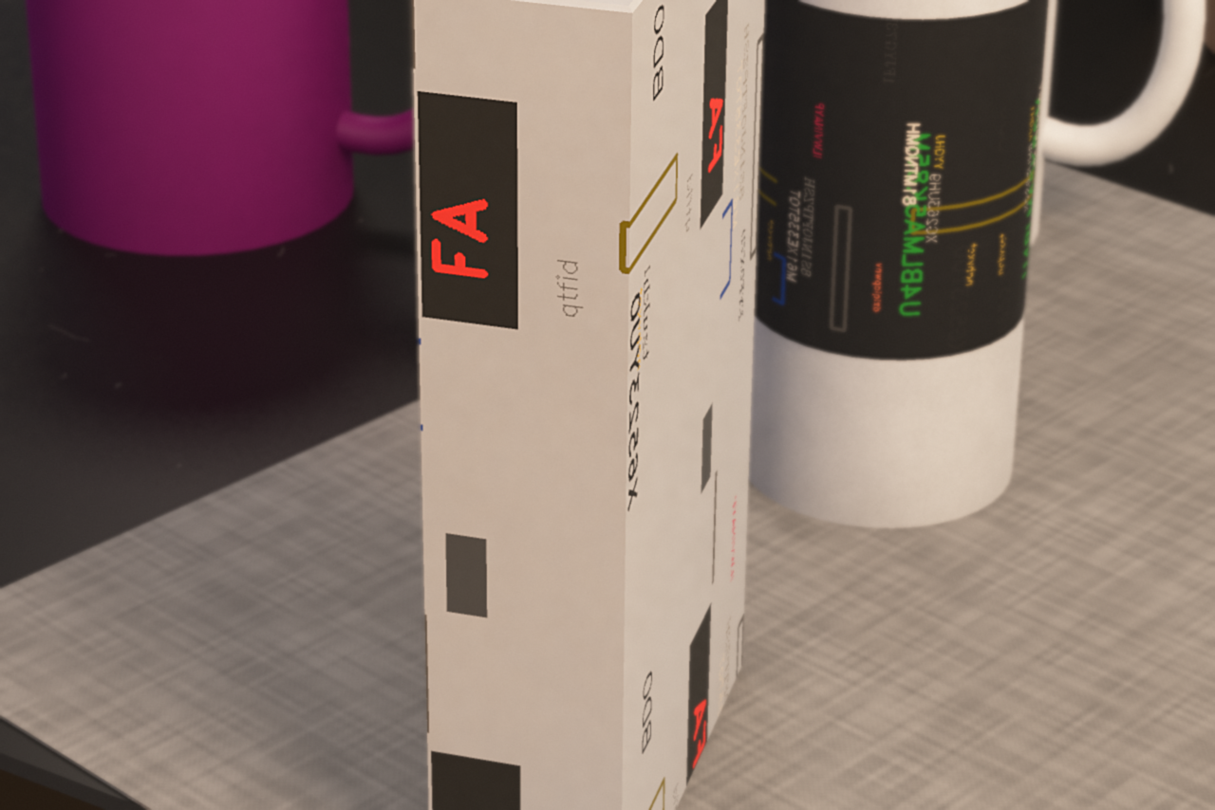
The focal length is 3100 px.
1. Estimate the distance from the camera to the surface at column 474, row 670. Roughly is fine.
20 in
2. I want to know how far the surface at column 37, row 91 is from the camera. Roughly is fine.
31 in
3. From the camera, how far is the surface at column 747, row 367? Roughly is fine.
23 in
